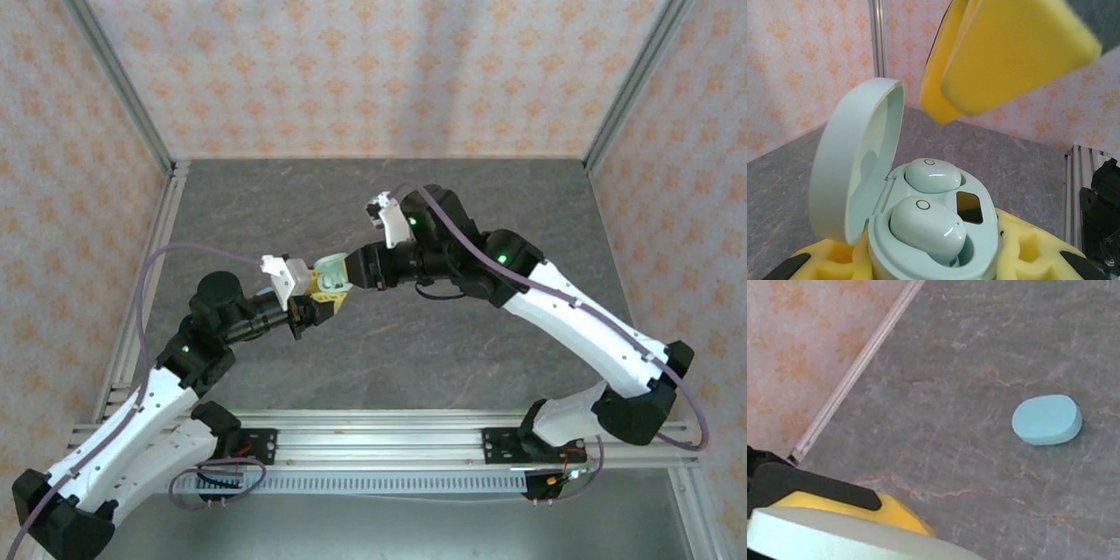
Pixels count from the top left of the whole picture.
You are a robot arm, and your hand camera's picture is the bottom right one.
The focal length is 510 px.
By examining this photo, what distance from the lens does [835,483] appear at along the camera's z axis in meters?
0.146

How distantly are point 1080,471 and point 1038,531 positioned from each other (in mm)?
63

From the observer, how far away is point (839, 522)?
0.107 meters

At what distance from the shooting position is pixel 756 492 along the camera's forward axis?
0.145m

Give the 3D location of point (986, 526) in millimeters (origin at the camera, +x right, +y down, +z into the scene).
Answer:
(48, 99, 469)

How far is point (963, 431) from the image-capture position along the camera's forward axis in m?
0.532

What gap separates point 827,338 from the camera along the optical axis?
714 millimetres

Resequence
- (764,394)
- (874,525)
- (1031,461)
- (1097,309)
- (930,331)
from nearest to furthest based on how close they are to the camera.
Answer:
(874,525)
(1031,461)
(1097,309)
(930,331)
(764,394)

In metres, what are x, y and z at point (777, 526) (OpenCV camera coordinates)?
(-0.031, 0.021, 0.098)

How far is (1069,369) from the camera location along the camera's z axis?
0.494 metres

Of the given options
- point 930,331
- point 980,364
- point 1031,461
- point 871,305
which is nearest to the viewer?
point 1031,461

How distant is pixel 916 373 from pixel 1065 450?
0.214 meters

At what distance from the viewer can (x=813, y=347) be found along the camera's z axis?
0.706m

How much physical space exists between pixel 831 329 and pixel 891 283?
4.32 inches

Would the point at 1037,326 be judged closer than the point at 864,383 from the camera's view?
Yes

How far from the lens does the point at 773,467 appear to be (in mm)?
148

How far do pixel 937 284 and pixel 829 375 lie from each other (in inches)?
8.01

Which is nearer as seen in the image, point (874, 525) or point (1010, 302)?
point (874, 525)

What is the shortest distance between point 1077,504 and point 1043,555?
0.052 meters

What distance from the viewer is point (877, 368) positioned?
0.647 m

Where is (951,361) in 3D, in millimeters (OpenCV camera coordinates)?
(19, -63, 581)

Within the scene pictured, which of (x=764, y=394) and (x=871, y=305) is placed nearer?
(x=764, y=394)

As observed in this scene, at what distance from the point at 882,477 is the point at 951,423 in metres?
0.099
